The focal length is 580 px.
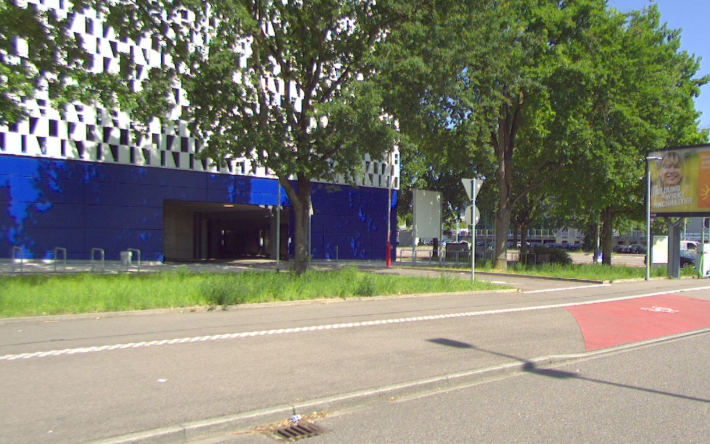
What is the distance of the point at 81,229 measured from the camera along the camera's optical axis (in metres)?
27.1

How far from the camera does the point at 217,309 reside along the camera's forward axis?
11267 millimetres

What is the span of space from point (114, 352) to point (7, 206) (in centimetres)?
2128

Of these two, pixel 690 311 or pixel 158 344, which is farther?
pixel 690 311

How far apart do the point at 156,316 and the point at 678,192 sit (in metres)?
21.0

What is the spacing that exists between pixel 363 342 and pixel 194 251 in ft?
109

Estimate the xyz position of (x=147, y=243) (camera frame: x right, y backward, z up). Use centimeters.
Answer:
(-987, -2889, -104)

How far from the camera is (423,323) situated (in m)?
10.3

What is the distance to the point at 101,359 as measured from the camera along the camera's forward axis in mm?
6989

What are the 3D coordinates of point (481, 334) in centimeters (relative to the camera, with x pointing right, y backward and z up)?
(209, -930, -178)

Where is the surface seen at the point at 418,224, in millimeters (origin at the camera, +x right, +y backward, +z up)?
(3494, -31005, -142)

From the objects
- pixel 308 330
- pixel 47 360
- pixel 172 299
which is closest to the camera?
pixel 47 360

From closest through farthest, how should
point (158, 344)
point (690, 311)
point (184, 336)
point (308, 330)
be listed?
point (158, 344) < point (184, 336) < point (308, 330) < point (690, 311)

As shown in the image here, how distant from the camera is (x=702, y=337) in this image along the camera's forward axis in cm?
972

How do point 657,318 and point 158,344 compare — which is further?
point 657,318

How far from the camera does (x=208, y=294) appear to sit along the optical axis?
11437 millimetres

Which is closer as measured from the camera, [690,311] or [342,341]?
[342,341]

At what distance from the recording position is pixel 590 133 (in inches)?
954

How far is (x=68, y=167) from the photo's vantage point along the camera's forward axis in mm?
26798

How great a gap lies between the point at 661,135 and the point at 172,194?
83.1 ft

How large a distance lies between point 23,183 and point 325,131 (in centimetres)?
1505

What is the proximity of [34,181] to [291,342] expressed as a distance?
72.3 feet

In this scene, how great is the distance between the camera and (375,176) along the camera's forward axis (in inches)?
1500
